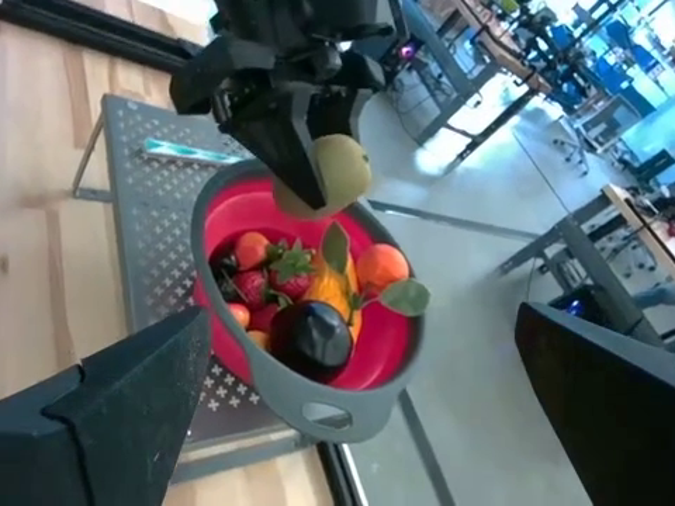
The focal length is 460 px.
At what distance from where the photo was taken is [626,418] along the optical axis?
0.075 metres

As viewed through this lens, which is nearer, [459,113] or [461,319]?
[461,319]

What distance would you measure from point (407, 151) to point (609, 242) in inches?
56.62

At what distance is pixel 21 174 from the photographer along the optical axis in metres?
0.467

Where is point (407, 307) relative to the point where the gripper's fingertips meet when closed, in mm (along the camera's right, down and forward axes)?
(45, 24, 252)

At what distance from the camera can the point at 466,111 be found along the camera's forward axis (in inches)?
144.60

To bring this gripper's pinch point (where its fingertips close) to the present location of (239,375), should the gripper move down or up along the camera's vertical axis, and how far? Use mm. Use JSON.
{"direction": "down", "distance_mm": 64}

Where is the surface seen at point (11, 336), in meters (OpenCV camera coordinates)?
(-0.272, 0.070, 0.378)

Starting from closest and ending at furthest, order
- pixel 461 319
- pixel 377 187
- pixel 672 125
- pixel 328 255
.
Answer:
1. pixel 328 255
2. pixel 461 319
3. pixel 377 187
4. pixel 672 125

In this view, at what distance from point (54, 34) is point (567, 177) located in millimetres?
5364

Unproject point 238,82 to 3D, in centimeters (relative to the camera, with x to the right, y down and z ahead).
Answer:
(-5.6, -9.7, 25.8)

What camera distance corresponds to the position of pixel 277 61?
0.249m

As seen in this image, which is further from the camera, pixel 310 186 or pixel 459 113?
pixel 459 113

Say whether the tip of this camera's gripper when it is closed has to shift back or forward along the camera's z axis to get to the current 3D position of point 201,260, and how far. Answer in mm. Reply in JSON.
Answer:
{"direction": "forward", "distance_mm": 156}

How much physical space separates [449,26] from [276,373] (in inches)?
156.98

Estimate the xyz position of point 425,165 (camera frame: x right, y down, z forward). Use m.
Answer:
(0.638, -0.640, 3.349)

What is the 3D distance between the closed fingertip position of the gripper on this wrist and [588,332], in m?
0.044

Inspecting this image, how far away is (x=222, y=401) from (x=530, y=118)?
577.7 centimetres

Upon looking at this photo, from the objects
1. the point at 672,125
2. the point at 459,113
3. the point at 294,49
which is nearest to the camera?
the point at 294,49

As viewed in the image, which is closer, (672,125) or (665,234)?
(665,234)

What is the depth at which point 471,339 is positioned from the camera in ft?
7.826

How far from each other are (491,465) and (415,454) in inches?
17.25

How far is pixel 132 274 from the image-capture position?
0.327m

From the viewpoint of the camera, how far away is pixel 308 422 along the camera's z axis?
250 mm

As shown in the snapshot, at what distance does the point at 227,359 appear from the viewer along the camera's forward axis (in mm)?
301

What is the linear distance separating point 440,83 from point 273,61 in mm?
3664

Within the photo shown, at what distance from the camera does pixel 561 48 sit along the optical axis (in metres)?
3.384
